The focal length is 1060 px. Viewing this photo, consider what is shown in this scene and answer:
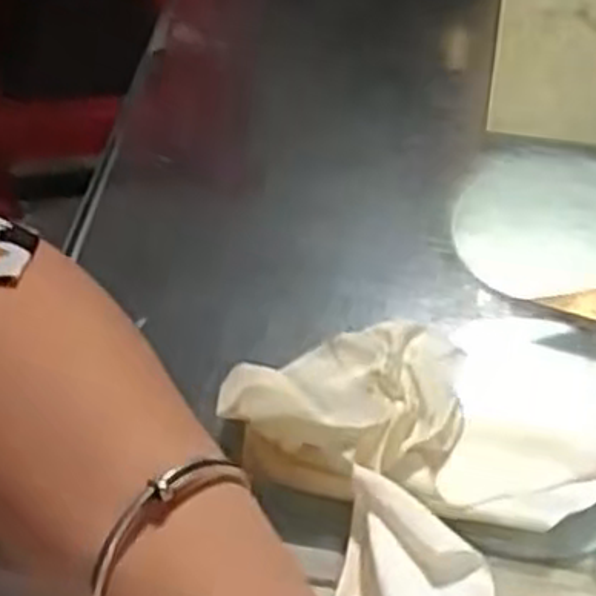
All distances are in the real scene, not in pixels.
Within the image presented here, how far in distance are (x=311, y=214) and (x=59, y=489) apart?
0.18 m

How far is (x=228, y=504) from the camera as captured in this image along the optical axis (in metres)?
0.32

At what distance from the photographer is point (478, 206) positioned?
0.44 metres

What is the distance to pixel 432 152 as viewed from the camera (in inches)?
18.08

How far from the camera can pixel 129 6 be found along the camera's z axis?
1.25m

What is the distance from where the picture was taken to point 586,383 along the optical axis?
40.7cm

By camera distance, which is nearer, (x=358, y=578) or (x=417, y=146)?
(x=358, y=578)

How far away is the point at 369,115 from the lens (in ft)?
1.56

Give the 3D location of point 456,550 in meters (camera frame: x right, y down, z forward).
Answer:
(0.049, 0.077, 0.324)

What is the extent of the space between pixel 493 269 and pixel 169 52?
0.19 meters

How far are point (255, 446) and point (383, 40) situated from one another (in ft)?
0.75

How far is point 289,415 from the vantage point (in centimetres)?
34.1

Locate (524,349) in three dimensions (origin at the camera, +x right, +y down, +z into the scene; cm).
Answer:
(9.0, 2.0, 41.7)

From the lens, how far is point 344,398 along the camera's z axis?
0.35m

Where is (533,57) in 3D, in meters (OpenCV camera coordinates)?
(0.112, -0.114, 0.492)

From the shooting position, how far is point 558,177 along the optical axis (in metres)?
0.45

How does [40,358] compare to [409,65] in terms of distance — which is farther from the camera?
[409,65]

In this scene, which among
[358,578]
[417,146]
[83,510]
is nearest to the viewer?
[83,510]

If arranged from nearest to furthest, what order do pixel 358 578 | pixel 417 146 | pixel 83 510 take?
pixel 83 510 < pixel 358 578 < pixel 417 146

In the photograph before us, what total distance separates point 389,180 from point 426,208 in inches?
0.83

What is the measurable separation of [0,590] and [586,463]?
0.655 ft

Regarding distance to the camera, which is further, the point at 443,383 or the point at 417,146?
the point at 417,146

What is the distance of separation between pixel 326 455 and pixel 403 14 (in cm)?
24.8
